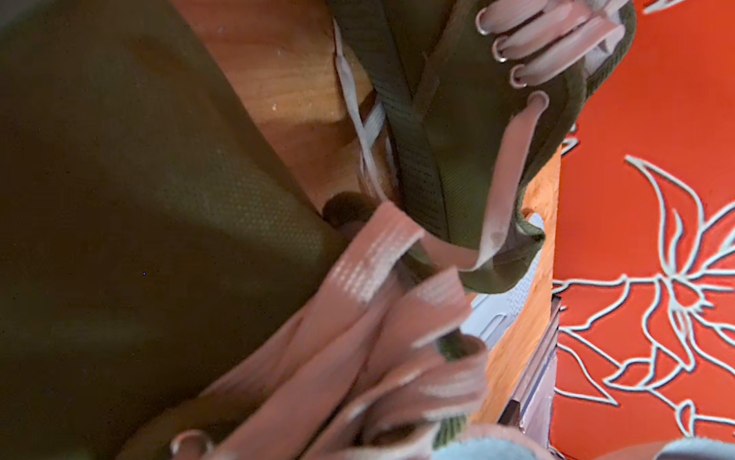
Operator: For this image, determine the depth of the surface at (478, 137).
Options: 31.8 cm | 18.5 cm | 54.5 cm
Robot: 18.5 cm
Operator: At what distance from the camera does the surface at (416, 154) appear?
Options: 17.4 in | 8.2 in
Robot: 8.2 in
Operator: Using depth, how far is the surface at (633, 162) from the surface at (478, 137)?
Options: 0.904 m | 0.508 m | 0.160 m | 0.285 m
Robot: 0.508 m
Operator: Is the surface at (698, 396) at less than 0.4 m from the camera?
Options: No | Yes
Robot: No
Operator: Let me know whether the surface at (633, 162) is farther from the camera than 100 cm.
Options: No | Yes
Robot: No
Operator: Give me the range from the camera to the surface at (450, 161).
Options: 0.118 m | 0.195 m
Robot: 0.195 m
